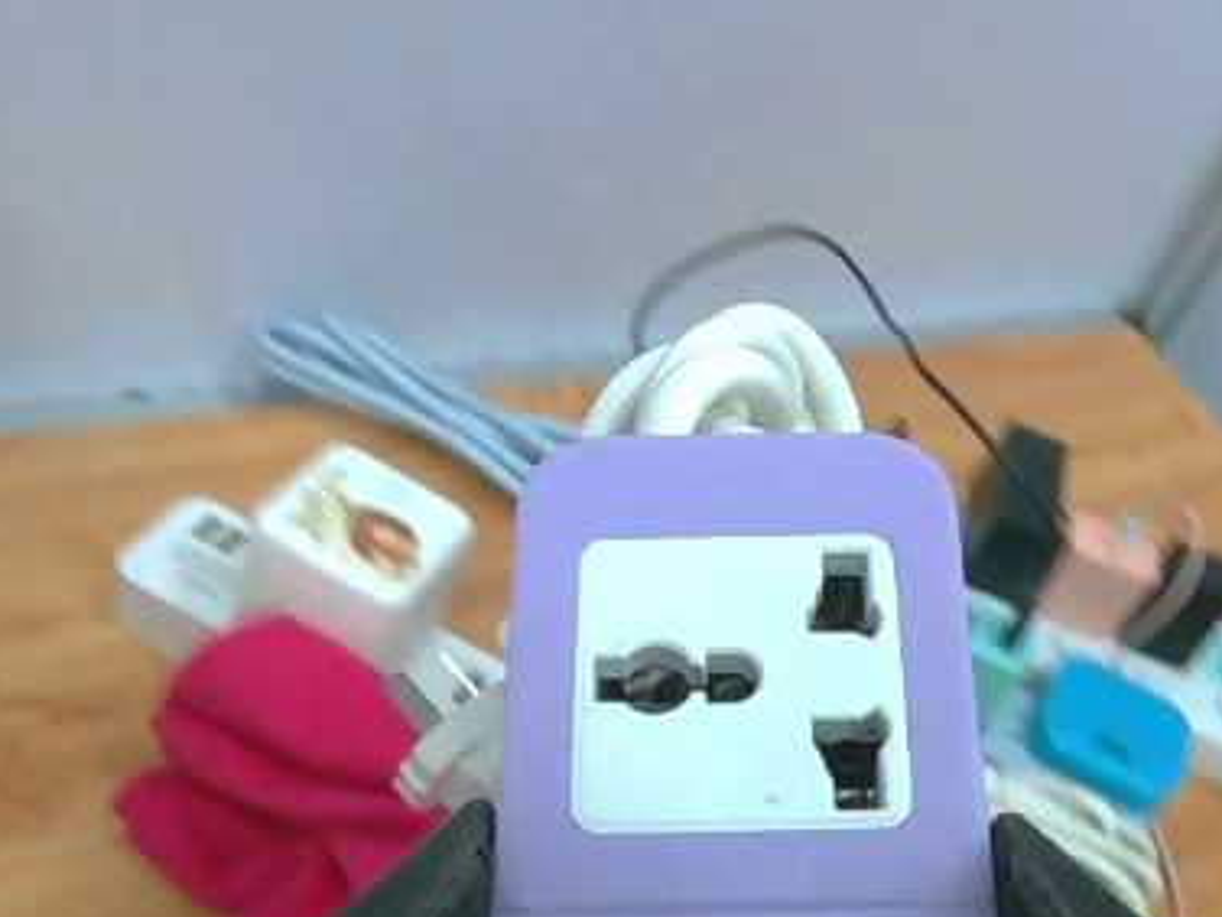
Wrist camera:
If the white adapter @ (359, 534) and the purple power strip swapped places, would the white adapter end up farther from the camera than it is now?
No.
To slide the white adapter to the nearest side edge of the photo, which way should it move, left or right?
Left.
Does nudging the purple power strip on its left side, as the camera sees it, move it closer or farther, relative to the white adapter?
Farther.
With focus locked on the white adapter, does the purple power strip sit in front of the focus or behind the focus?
In front of the focus.
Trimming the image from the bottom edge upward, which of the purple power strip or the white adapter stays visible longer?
The white adapter.
